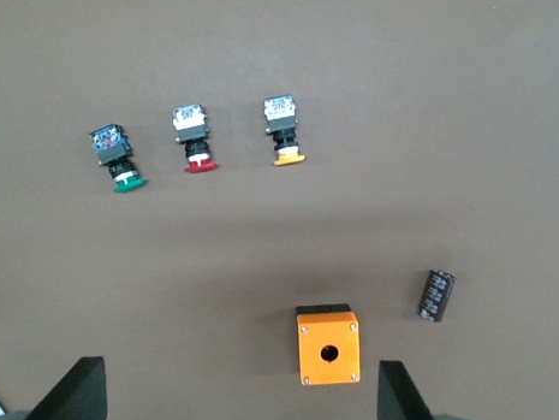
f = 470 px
The camera is separated from the green button located at [117, 161] by 22 inches.
The depth of the spot at pixel [494, 379] is 25 inches.
The green button located at [117, 161] and the spot at pixel [354, 272] sit about 13 inches from each other.
